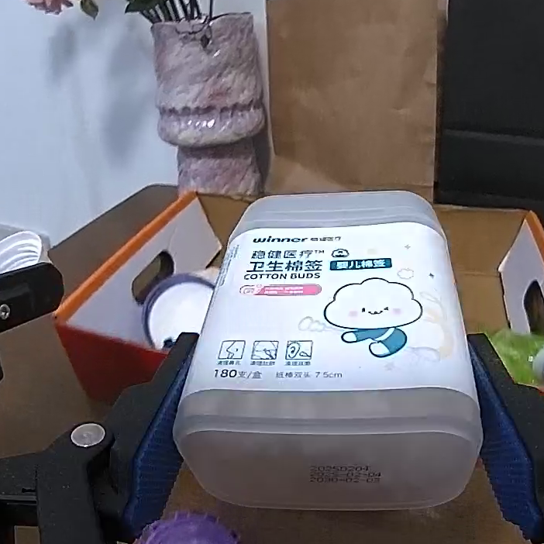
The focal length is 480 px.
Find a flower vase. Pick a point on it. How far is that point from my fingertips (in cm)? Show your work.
Where the fingertips would meet: at (337, 345), depth ≈ 12.9 cm
Flower vase: at (208, 82), depth ≈ 49.6 cm
Forward = object depth - fingertip depth = 49.6 - 12.9 = 36.7 cm
Right of the fingertips ≈ -13.8 cm
Down from the fingertips ≈ -18.1 cm
Total distance = √(forward² + right² + down²) = √(36.7² + (-13.8)² + (-18.1)²) = 43.2 cm
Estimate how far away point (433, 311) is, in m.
0.100
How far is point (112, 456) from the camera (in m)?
0.070
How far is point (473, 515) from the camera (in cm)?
21.3
